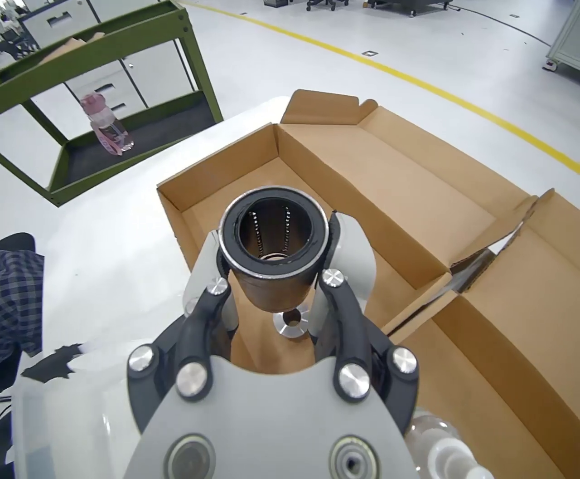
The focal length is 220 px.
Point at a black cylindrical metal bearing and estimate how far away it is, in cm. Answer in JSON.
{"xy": [271, 276], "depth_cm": 9.5}
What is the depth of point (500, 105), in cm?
134.9
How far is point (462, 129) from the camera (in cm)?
125.4
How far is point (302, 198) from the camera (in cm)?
11.5
